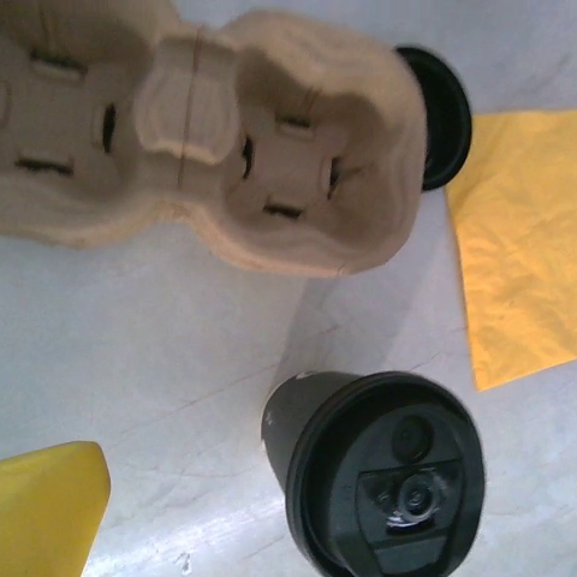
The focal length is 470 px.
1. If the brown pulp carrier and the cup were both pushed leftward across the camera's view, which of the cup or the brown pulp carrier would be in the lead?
the brown pulp carrier
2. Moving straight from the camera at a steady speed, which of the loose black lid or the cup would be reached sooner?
the cup
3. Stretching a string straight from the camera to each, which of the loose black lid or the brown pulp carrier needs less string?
the brown pulp carrier
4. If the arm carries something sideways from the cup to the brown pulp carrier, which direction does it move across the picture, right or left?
left
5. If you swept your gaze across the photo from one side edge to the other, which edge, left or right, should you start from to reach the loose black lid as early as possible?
right
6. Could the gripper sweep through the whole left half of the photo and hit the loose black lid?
no
